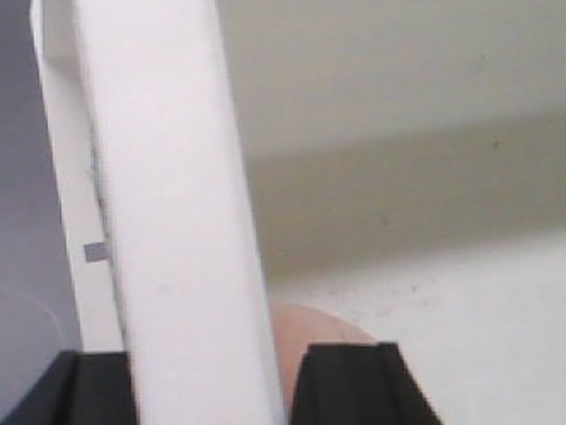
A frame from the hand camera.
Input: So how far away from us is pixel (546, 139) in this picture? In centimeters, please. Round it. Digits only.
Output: 34
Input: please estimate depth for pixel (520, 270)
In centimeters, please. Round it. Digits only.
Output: 34
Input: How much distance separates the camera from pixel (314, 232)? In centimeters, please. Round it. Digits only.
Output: 33
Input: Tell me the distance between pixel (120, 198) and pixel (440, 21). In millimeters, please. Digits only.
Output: 275
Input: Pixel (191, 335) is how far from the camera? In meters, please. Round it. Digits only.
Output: 0.09
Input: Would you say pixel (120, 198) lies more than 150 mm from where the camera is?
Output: Nope
